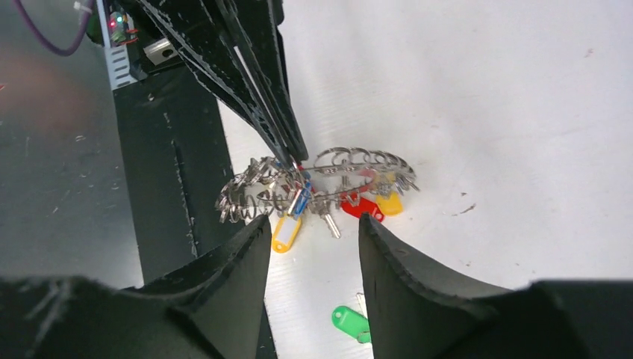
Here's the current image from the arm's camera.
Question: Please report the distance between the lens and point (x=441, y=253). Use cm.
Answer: 33.0 cm.

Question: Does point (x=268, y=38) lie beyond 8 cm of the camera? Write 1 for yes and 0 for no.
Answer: 1

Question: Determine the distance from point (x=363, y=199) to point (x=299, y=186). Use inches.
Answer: 6.8 in.

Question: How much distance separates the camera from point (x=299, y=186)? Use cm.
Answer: 17.9 cm.

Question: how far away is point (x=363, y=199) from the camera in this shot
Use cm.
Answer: 34.0 cm.

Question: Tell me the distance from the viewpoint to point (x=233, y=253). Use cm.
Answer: 9.5 cm.

